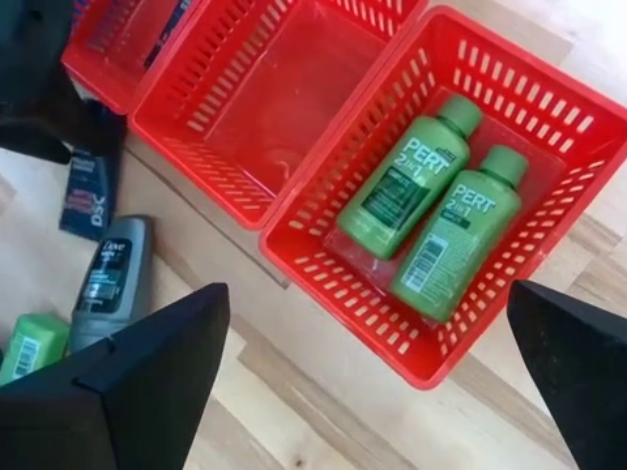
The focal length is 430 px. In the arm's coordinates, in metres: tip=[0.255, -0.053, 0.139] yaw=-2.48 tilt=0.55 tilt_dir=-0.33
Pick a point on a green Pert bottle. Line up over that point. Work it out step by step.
Green Pert bottle: pixel (426, 158)
Where the gripper would land: (433, 291)
Gap right in the image ≈ -0.003 m
Gap up in the image ≈ 0.072 m
Image right, in the arm's axes = (cos(yaw), sin(yaw)) = (cos(-2.48), sin(-2.48)) = (-0.789, -0.614)
Image up, in the arm's axes = (-sin(yaw), cos(yaw)) = (0.614, -0.789)
Move = gap right · image right + gap up · image up = -0.003 · (-0.789, -0.614) + 0.072 · (0.614, -0.789) = (0.047, -0.055) m
Target = tip + move = (0.255, -0.053) + (0.047, -0.055) = (0.302, -0.108) m
Length of the move = √(0.047² + (-0.055)²) = 0.072 m
Lined up already (within 0.02 m)? 0.072 ≥ 0.02, so no
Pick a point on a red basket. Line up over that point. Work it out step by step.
Red basket: pixel (551, 118)
Where the gripper would land: (433, 291)
Gap right in the image ≈ 0.061 m
Gap up in the image ≈ 0.088 m
Image right, in the arm's axes = (cos(yaw), sin(yaw)) = (cos(-2.48), sin(-2.48)) = (-0.789, -0.614)
Image up, in the arm's axes = (-sin(yaw), cos(yaw)) = (0.614, -0.789)
Move = gap right · image right + gap up · image up = 0.061 · (-0.789, -0.614) + 0.088 · (0.614, -0.789) = (0.006, -0.107) m
Target = tip + move = (0.255, -0.053) + (0.006, -0.107) = (0.261, -0.160) m
Length of the move = √(0.006² + (-0.107)²) = 0.107 m
Lined up already (within 0.02 m)? 0.107 ≥ 0.02, so no
